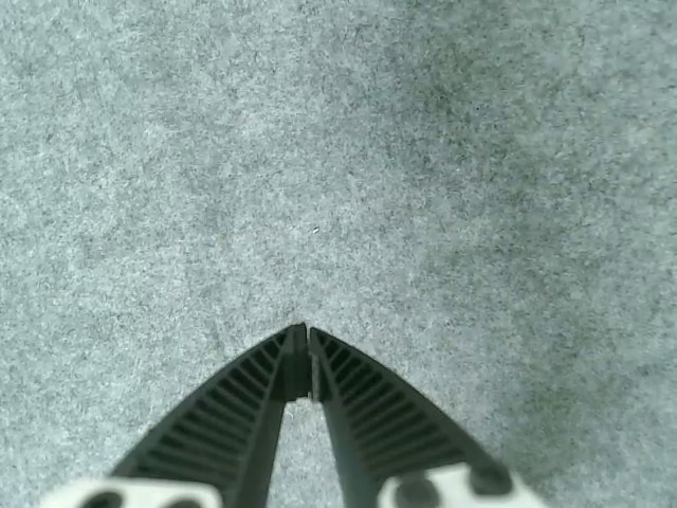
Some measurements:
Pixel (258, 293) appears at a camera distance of 257 mm.
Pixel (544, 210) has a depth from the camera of 240 mm.
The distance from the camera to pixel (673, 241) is 237 mm.
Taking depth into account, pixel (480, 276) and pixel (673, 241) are 95 mm apart.
